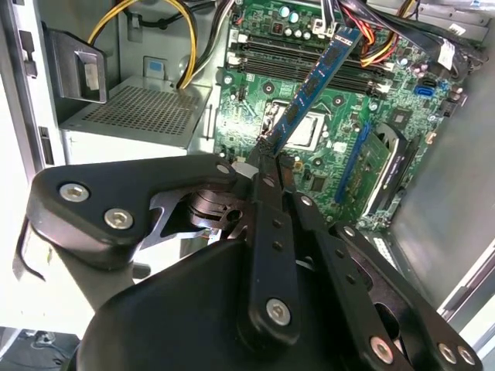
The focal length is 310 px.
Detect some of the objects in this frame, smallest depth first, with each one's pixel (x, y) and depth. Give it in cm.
- black cable bundle: [430, 39], 22.4 cm
- yellow cable: [107, 17], 23.6 cm
- yellow cable: [367, 61], 24.4 cm
- perforated metal drive cage: [145, 110], 24.7 cm
- yellow cable: [370, 35], 25.0 cm
- black cable bundle: [216, 22], 28.5 cm
- black cable bundle: [162, 24], 29.3 cm
- black RAM slot: [349, 68], 30.0 cm
- black RAM slot: [297, 73], 30.6 cm
- black RAM slot: [338, 83], 30.9 cm
- green expansion card: [356, 152], 34.0 cm

